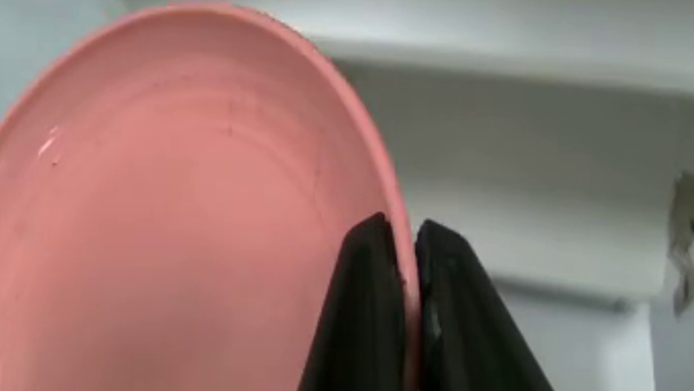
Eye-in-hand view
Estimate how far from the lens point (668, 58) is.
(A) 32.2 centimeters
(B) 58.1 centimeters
A
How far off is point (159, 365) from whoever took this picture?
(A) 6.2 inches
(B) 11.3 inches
A
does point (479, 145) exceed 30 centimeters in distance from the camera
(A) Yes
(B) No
A
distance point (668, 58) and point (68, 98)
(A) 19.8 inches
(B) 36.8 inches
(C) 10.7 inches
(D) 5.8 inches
C
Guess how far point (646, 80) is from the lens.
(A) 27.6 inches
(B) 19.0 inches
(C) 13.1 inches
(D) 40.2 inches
C
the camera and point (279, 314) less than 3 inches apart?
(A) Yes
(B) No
B
